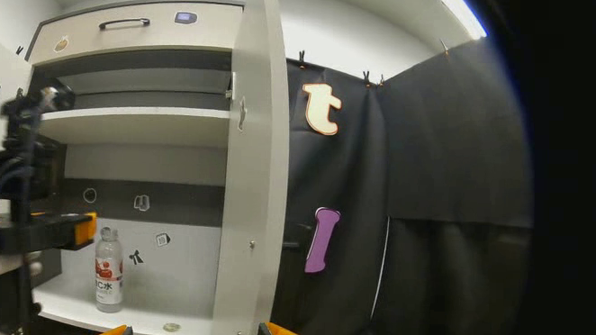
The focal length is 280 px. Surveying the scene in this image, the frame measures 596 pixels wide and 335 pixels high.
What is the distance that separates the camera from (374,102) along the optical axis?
3.899 feet

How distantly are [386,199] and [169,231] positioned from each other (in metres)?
0.900

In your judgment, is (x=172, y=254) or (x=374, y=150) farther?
(x=374, y=150)

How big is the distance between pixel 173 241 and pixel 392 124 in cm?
103.9

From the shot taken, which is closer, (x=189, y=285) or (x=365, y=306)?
(x=189, y=285)

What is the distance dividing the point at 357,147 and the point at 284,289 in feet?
2.309

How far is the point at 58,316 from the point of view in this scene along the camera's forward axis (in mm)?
257

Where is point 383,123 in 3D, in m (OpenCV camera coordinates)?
(0.415, -0.249, 1.177)

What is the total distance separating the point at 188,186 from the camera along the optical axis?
0.566 meters

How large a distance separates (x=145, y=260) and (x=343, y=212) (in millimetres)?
755

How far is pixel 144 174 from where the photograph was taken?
0.538 meters

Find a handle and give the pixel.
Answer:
[125, 22]

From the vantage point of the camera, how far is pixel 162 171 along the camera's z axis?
552 millimetres

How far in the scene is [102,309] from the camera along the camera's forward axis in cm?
33.1

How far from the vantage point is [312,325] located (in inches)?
37.03

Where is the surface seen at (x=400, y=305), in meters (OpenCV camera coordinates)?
(0.484, 0.557, 0.914)

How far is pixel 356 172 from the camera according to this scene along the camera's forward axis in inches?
43.29
